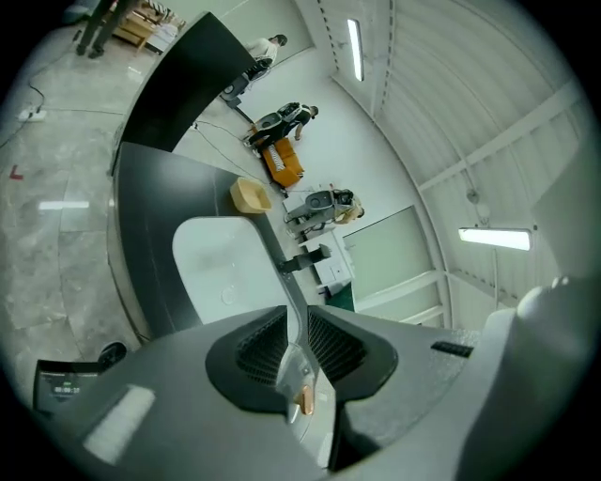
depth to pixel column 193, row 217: 0.28 metres
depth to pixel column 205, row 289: 0.37 metres
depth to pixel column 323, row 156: 3.07 metres
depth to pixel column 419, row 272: 2.73 metres
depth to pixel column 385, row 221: 2.90 metres
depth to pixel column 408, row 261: 2.80 metres
